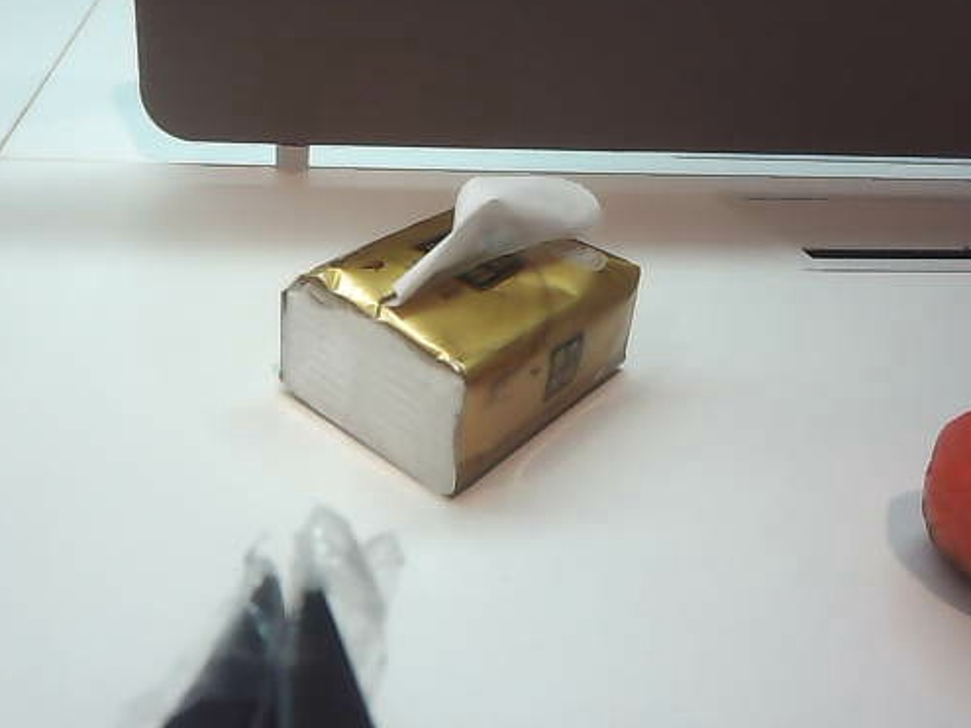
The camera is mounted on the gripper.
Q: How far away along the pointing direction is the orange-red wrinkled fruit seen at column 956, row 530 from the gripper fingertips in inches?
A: About 6.4 inches.
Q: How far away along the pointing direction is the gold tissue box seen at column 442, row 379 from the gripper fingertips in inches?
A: About 7.9 inches.
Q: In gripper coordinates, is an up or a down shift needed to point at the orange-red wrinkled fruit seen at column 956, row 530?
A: Down.
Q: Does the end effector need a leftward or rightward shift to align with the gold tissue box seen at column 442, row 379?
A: Right.
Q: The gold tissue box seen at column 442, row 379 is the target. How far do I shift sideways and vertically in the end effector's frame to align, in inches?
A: 1.3 inches to the right and 4.6 inches down.
